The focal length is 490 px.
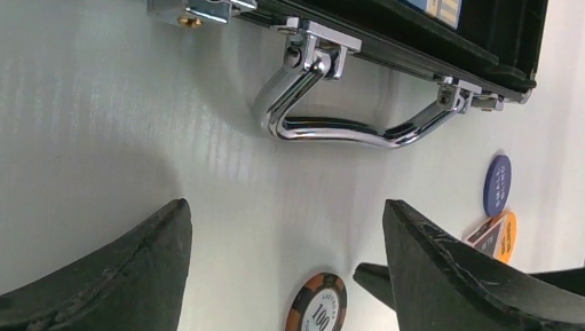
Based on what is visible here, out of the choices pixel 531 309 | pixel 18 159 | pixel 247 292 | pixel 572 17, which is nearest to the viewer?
pixel 531 309

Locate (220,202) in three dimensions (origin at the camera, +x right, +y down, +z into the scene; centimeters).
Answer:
(-2.4, 1.2, 16.6)

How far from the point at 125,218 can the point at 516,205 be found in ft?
1.232

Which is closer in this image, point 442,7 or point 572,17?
point 442,7

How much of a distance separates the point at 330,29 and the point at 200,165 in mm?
59

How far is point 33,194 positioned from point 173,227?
0.113 ft

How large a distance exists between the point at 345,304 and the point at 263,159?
9.4 centimetres

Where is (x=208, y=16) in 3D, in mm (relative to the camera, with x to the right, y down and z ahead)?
(-18, -33, 108)

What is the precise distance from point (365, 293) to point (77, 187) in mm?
166

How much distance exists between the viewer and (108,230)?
13.6 centimetres

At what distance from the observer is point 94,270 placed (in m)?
0.091

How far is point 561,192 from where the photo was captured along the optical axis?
552 millimetres

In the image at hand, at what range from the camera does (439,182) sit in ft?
0.972

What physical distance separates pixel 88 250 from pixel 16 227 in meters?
0.020

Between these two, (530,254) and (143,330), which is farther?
(530,254)

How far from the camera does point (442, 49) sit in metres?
0.191

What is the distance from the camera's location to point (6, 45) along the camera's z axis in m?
0.109

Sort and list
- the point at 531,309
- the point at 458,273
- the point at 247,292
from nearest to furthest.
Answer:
the point at 531,309 → the point at 458,273 → the point at 247,292

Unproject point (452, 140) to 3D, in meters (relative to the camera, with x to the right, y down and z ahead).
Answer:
(0.098, -0.016, 0.302)

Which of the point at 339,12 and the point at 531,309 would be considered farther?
the point at 339,12

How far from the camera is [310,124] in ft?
0.600

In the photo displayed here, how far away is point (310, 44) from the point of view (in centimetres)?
13.7

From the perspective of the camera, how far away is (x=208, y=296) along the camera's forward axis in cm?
16.9
